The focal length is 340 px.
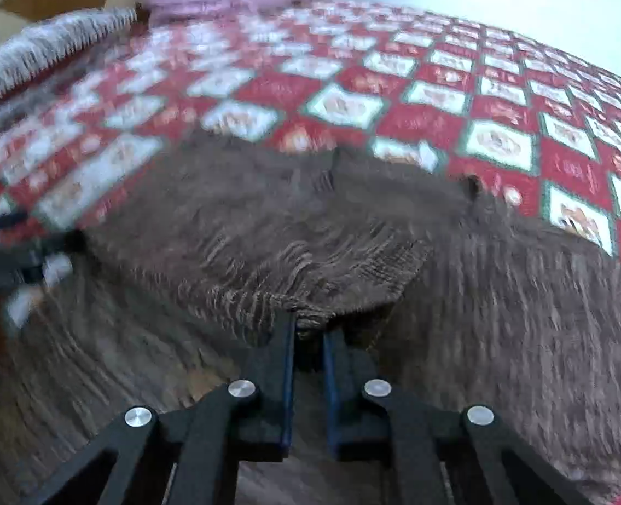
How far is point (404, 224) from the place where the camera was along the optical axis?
0.773 ft

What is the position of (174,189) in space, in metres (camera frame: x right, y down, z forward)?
(-0.114, -0.052, 0.262)

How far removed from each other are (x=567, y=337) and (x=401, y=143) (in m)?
0.244

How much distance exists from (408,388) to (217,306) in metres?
0.109

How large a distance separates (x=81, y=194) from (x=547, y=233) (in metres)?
0.431

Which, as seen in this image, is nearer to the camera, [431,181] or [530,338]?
[530,338]

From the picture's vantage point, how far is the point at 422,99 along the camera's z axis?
0.394 meters

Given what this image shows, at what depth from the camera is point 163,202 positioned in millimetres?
249

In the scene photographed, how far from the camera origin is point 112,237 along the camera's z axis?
0.224 meters

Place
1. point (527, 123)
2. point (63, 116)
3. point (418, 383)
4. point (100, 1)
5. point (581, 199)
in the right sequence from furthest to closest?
point (100, 1) → point (63, 116) → point (527, 123) → point (581, 199) → point (418, 383)

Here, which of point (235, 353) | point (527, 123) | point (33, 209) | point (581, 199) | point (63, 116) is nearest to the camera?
point (235, 353)

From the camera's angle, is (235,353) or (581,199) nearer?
(235,353)

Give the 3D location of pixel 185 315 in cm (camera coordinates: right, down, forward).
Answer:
(-7.8, 4.0, 19.8)

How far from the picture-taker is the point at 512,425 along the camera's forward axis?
136 mm

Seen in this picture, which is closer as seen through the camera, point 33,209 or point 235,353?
point 235,353

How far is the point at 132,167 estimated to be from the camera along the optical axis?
1.023ft

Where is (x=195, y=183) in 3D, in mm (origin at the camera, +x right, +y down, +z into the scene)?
(-97, -58, 267)

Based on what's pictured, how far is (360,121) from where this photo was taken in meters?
0.357

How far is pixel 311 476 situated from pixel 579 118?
1.877ft

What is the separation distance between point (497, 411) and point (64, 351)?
26.4cm

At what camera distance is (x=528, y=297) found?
0.602ft

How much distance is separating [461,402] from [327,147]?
0.262 meters

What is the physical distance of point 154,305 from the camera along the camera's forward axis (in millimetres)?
203
